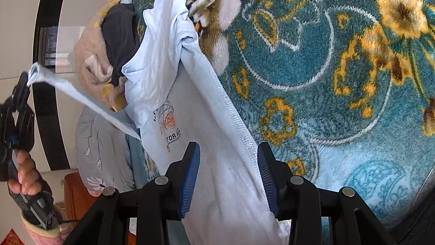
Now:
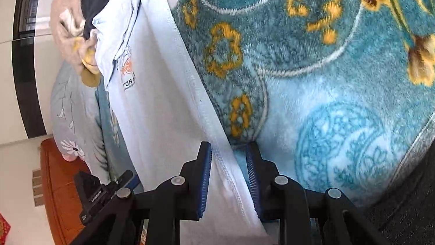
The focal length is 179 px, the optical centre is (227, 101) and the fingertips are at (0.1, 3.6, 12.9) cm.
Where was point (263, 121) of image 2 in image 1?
[315, 178]
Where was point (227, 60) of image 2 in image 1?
[282, 130]
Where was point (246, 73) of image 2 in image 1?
[300, 142]
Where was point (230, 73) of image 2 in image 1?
[285, 141]
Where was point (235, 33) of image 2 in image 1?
[288, 108]
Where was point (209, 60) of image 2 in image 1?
[265, 129]
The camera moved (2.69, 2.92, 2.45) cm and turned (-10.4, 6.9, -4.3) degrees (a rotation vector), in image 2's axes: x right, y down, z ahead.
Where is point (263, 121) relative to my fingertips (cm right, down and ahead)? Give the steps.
In image 1: (315, 178)
Lens distortion: too large to triangulate
Estimated depth ≈ 11.2 cm
Right of the camera = (x - centre x) · depth / focal length = (263 - 227) · 11.2 / 179 = 2.3 cm
Down from the camera = (y - centre y) · depth / focal length = (121 - 101) · 11.2 / 179 = 1.3 cm
From the fingertips = (right, down, depth) - fingertips = (2.3, 1.3, 11.2) - (0.1, 3.6, 12.9) = (2.2, -2.3, -1.7) cm
Would the fingertips close on that exact spot? no
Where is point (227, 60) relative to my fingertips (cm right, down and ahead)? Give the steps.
In image 1: (282, 130)
Lens distortion: small
Without the rotation = (282, 130) rotated by (10.4, -6.9, 4.3) degrees = (257, 100)
Parallax in y = 100 - 60 = 40 px
Pixels from centre = 100 - 101 = -1 px
Depth = (focal length · move down - pixels from centre · move ahead) / parallax = (179 · 2.92 - (-1) · 2.45) / 40 = (522.68 - (-2.45)) / 40 = 525.13 / 40 = 13.1 cm
Right of the camera = (x - centre x) · depth / focal length = (227 - 227) · 13.1 / 179 = 0.0 cm
Down from the camera = (y - centre y) · depth / focal length = (60 - 101) · 13.1 / 179 = -3.0 cm
From the fingertips = (right, down, depth) - fingertips = (0.0, -3.0, 13.1) - (0.1, 3.6, 12.9) = (-0.1, -6.6, 0.2) cm
Would the fingertips close on that exact spot? no
